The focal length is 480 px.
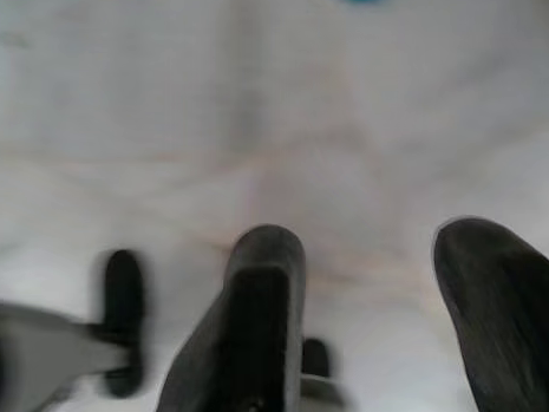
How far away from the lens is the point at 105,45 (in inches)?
30.86

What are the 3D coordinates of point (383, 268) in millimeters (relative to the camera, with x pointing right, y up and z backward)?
(142, -81, -609)

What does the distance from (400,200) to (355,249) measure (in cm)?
8.8

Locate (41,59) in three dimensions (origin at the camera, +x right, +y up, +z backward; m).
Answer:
(-0.370, 0.234, -0.796)

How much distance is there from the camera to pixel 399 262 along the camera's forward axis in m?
0.608

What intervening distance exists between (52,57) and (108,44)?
93 millimetres

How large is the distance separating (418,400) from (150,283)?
37.8 cm

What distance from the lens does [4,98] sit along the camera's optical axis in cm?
79.2

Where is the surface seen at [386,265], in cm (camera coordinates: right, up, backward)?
(14.6, -7.6, -61.0)

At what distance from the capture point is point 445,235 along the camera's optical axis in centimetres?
9.8

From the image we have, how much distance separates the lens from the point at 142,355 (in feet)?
1.777

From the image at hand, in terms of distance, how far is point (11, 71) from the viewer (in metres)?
0.800

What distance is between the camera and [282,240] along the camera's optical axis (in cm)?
9.8

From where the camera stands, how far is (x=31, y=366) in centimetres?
34.4

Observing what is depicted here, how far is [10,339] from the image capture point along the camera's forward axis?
33.1 cm
